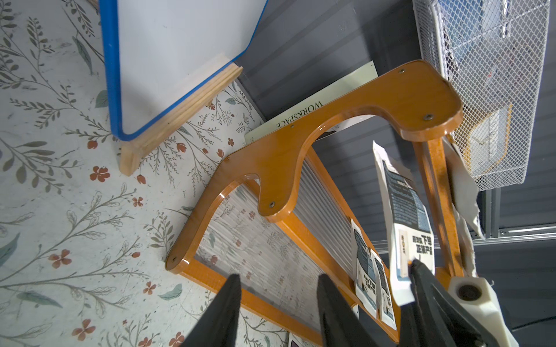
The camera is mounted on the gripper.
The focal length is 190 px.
* **camera range to point [380, 24]:** 37.2 centimetres.
* **dist point [136, 22] to point [313, 68]:** 40.3 centimetres.
* **distance between point [73, 88] and point [104, 317]:** 22.3 centimetres.
